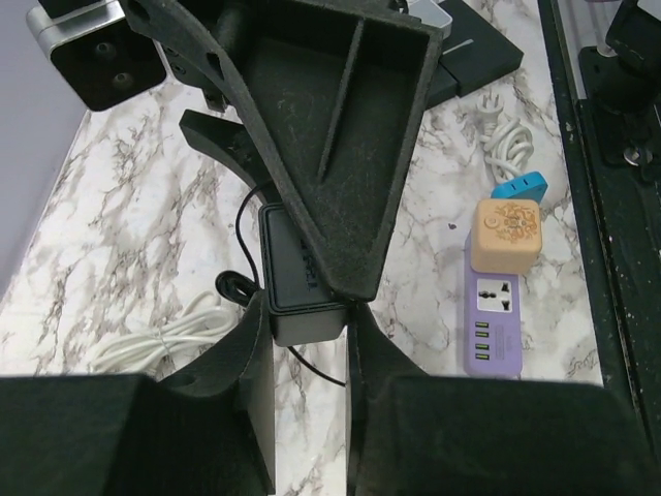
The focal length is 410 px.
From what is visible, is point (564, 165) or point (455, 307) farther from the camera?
point (564, 165)

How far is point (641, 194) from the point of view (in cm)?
46.6

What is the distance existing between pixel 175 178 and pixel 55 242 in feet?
0.60

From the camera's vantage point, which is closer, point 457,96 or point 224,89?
point 224,89

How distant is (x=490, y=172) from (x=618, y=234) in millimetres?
158

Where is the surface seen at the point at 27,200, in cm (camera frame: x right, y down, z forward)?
(-43.2, -7.3, 56.4)

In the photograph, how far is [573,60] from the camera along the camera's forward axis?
56.4cm

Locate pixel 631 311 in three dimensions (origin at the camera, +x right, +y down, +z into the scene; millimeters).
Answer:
(309, 61, 416)

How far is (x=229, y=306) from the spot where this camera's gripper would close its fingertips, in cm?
34.5

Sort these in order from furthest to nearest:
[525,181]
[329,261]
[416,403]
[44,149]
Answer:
[44,149]
[525,181]
[329,261]
[416,403]

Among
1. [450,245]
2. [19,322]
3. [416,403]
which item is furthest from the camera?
[19,322]

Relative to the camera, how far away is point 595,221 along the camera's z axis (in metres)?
0.48

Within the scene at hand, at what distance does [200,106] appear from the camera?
620mm

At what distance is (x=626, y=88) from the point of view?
0.47 metres

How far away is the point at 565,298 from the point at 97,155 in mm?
661

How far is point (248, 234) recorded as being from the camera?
513mm

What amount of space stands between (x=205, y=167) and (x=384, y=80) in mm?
492

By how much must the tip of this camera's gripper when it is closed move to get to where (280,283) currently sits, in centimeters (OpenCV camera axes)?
(-0.9, -1.0, -3.2)

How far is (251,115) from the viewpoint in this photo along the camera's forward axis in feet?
0.38

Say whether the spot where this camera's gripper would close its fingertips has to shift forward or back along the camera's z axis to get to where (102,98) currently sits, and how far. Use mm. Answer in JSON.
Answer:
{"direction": "forward", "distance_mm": 36}

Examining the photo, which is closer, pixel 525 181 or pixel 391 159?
pixel 391 159

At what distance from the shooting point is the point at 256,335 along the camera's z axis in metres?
0.10

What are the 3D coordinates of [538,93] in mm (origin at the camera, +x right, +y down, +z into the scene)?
(279, -218, 547)

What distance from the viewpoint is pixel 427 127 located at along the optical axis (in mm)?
547

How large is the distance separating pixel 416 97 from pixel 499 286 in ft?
1.12

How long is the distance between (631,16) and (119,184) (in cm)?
65.4

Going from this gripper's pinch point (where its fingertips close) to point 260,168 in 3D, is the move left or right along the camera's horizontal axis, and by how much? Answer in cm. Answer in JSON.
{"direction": "left", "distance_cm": 2.6}
